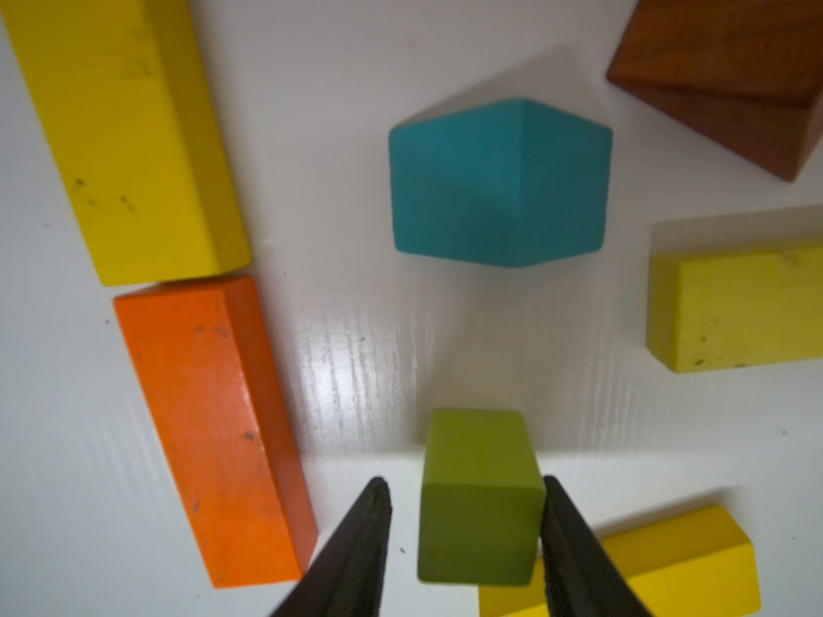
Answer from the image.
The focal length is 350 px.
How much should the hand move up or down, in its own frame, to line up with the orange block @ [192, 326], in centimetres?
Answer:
Up: 4.2 centimetres.
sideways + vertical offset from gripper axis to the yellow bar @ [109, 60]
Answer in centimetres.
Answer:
Left: 7.8 centimetres, then up: 9.8 centimetres.
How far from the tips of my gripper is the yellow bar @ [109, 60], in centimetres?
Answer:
Roughly 12.9 centimetres.
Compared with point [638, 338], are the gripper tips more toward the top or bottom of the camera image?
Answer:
Bottom.
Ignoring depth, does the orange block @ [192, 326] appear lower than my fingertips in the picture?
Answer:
No.
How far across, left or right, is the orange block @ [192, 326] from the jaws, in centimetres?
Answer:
Left: 7.0 centimetres.
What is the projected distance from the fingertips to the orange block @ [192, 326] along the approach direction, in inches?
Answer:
Roughly 0.6 inches.
